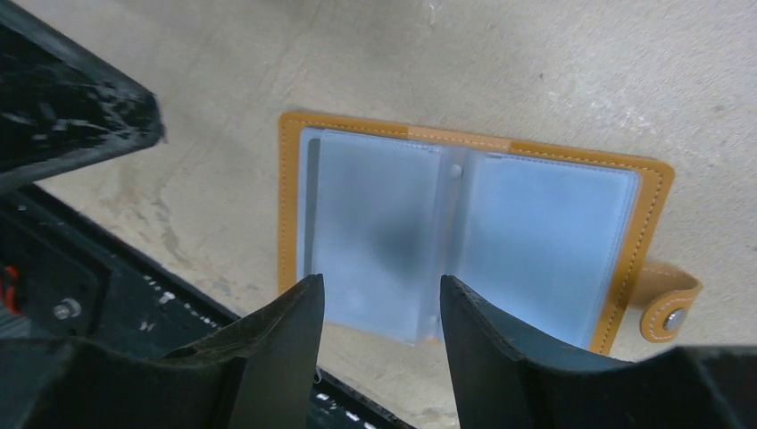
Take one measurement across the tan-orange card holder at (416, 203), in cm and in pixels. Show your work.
True size ≈ 17.3 cm
Opposite edges: (279, 218), (669, 264)
Size in the image = √((669 − 279)² + (264 − 218)²) = 393 px
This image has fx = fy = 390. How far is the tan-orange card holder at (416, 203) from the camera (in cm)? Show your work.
Depth = focal length × true size / size in the image = 390 × 17.3 / 393 = 17.2 cm
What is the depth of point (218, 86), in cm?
18.2
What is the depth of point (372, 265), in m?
0.18
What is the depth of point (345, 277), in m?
0.19
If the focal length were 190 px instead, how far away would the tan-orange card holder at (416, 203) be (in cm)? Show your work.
Depth = focal length × true size / size in the image = 190 × 17.3 / 393 = 8.4 cm
